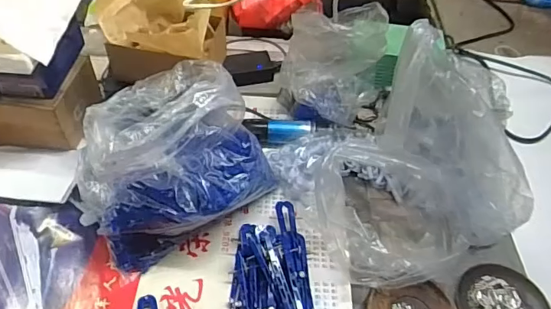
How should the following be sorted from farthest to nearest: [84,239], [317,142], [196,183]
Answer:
[317,142]
[84,239]
[196,183]

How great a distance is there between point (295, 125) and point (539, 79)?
466 mm

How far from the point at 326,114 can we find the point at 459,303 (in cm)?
32.6

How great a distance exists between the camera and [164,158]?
0.535 m

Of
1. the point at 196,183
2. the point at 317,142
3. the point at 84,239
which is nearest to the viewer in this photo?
the point at 196,183

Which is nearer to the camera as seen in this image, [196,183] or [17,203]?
[196,183]

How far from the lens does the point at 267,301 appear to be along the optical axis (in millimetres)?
554

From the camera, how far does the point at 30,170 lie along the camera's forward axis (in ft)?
2.258

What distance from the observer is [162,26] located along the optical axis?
0.706 meters

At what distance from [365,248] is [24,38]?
20.91 inches

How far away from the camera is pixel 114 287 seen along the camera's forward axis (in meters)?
0.578

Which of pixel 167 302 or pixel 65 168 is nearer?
pixel 167 302

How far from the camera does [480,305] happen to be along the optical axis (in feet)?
1.890

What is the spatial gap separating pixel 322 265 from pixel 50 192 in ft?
1.344

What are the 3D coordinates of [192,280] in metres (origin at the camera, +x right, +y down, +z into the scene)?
(-0.109, 0.166, 0.592)

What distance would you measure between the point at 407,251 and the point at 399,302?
0.080 m

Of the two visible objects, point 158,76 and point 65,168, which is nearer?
point 158,76

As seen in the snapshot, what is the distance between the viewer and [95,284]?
1.910 feet

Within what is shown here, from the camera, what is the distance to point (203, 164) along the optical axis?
586mm

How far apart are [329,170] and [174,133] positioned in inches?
7.88

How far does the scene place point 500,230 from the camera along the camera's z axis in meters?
0.538

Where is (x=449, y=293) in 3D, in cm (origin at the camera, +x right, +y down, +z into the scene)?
(22.2, 17.7, 57.4)

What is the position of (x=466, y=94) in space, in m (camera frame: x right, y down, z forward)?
(0.226, -0.071, 0.534)
